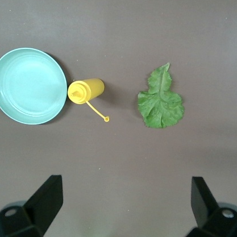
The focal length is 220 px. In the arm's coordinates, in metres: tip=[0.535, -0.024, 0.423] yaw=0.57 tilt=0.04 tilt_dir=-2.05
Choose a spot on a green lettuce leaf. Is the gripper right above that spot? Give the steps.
Green lettuce leaf: at (160, 100)
Going straight down, the gripper lands at: (143, 102)
Gap right in the picture ≈ 0.043 m
Gap up in the picture ≈ 0.004 m
Picture right, in the arm's axes = (cos(yaw), sin(yaw)) = (cos(0.57), sin(0.57)) = (0.842, 0.540)
Picture up, in the arm's axes = (-sin(yaw), cos(yaw)) = (-0.540, 0.842)
Move = gap right · picture right + gap up · picture up = 0.043 · (0.842, 0.540) + 0.004 · (-0.540, 0.842) = (0.034, 0.027) m
New position = tip + move = (0.535, -0.024) + (0.034, 0.027) = (0.569, 0.003) m
Length of the move = √(0.034² + 0.027²) = 0.043 m
Lined up (within 0.02 m)? 0.043 ≥ 0.02, so no
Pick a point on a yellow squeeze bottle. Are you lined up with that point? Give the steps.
Yellow squeeze bottle: at (84, 89)
Going straight down, the gripper lands at: (143, 102)
Gap right in the picture ≈ -0.112 m
Gap up in the picture ≈ 0.046 m
Picture right, in the arm's axes = (cos(yaw), sin(yaw)) = (cos(0.57), sin(0.57)) = (0.842, 0.540)
Picture up, in the arm's axes = (-sin(yaw), cos(yaw)) = (-0.540, 0.842)
Move = gap right · picture right + gap up · picture up = -0.112 · (0.842, 0.540) + 0.046 · (-0.540, 0.842) = (-0.119, -0.022) m
New position = tip + move = (0.535, -0.024) + (-0.119, -0.022) = (0.416, -0.046) m
Length of the move = √((-0.119)² + (-0.022)²) = 0.121 m
Lined up (within 0.02 m)? 0.121 ≥ 0.02, so no
